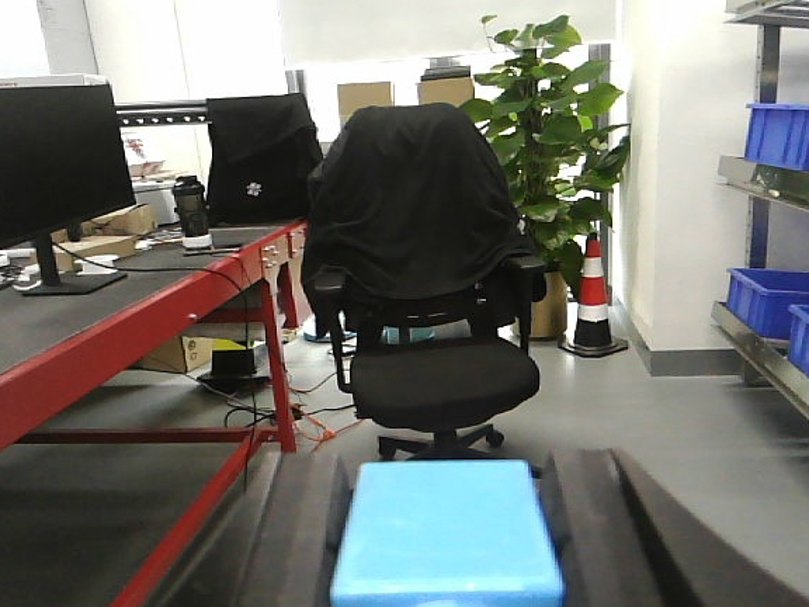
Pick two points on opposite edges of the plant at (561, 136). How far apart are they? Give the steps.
True size ≈ 99.0 cm
Edge pixels: (506, 29), (607, 224)
Size in the image = √((607 - 506)² + (224 - 29)²) = 220 px
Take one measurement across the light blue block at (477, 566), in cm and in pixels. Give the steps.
True size ≈ 2.6 cm
Edge pixels: (336, 566), (556, 566)
Size in the image = 556 - 336 = 220 px
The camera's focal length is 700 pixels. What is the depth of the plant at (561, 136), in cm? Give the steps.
Depth = focal length · true size / size in the image = 700 · 99.0 / 220 = 315.0 cm
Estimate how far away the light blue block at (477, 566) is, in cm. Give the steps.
Depth = focal length · true size / size in the image = 700 · 2.6 / 220 = 8.3 cm
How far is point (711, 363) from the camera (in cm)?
266.2
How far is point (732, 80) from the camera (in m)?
2.363
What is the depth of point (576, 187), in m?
3.005
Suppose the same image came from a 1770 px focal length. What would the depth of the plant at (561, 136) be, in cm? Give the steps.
Depth = focal length · true size / size in the image = 1770 · 99.0 / 220 = 796.5 cm
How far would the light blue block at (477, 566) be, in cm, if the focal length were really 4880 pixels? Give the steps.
Depth = focal length · true size / size in the image = 4880 · 2.6 / 220 = 57.7 cm
